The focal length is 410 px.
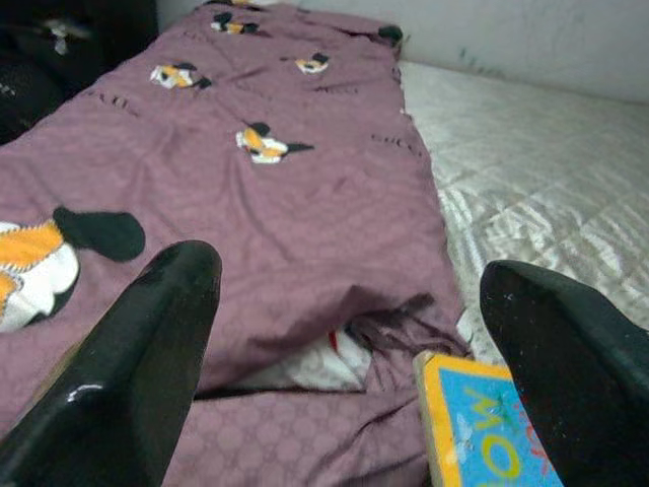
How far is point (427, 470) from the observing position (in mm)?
302

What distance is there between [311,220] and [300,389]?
0.25 meters

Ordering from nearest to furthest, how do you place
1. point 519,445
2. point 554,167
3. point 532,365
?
1. point 532,365
2. point 519,445
3. point 554,167

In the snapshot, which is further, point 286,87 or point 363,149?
point 286,87

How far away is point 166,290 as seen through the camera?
7.3cm

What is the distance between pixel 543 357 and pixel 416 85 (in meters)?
1.19

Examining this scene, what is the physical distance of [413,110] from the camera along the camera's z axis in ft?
3.23

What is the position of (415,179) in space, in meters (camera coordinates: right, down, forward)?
(0.139, -0.102, 0.655)

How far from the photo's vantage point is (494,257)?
0.57 meters

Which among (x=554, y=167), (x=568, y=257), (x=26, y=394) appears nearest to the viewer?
(x=26, y=394)

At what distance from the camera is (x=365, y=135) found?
75.6 cm

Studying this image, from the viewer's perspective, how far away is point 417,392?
13.13 inches

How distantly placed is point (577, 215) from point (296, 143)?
0.50m

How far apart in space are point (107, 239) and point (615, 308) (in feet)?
1.54

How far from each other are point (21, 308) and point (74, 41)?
0.96 metres

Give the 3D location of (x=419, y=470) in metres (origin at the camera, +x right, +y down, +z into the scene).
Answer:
(0.067, 0.167, 0.298)

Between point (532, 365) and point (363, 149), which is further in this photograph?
point (363, 149)

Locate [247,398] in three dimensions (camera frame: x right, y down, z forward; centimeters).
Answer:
(-5.5, 10.6, 27.9)

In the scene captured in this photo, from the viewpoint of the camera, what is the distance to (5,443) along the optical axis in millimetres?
48

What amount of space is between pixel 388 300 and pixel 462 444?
0.12m

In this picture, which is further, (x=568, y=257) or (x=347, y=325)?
(x=568, y=257)

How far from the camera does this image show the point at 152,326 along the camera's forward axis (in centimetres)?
6.4

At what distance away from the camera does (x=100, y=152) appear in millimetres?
579
